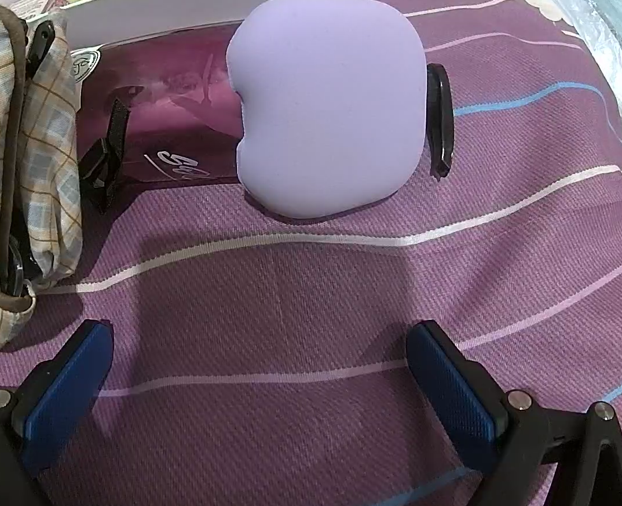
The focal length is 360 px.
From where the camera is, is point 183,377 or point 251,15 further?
point 183,377

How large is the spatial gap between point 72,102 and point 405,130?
96 mm

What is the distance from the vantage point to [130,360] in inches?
3.74

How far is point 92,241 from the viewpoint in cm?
10.4

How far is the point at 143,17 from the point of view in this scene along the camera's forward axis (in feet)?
0.446

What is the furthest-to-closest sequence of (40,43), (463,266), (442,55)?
1. (442,55)
2. (463,266)
3. (40,43)

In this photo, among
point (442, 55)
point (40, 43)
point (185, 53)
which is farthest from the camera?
point (442, 55)

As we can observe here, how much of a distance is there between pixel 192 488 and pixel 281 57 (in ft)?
0.383

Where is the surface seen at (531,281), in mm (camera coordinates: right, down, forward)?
(75, 11, 103)

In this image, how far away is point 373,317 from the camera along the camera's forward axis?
3.97 inches

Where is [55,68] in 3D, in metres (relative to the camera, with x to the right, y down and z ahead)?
(-0.067, -0.049, 0.068)

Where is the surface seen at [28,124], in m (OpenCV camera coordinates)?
(-0.072, -0.032, 0.066)

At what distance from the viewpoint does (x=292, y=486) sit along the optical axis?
0.084 m

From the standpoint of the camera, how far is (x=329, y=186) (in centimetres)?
9.6

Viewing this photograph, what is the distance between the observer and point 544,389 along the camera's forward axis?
0.293 ft

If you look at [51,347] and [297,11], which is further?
[51,347]

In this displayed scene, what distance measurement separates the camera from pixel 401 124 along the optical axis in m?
0.095

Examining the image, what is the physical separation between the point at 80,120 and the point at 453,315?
129 mm

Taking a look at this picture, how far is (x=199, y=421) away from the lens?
90 mm

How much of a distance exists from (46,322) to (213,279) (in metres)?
0.063

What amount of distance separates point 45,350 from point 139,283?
0.142ft

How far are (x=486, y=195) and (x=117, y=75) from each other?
0.128m
